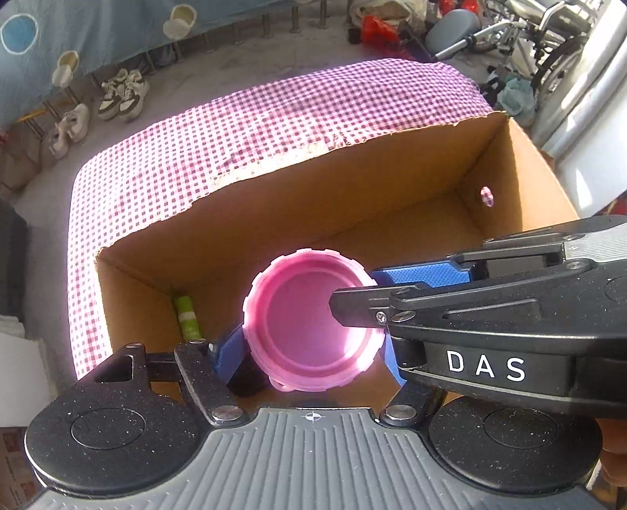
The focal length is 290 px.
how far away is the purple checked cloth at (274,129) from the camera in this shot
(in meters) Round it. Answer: Approx. 0.29 meters.
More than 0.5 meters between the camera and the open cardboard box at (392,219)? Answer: No.
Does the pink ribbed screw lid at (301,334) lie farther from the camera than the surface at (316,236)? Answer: No.
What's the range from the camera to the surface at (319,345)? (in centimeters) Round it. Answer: Approx. 15 centimeters.
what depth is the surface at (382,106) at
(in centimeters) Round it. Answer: Approx. 30 centimeters.
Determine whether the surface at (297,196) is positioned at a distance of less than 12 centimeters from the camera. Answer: No.
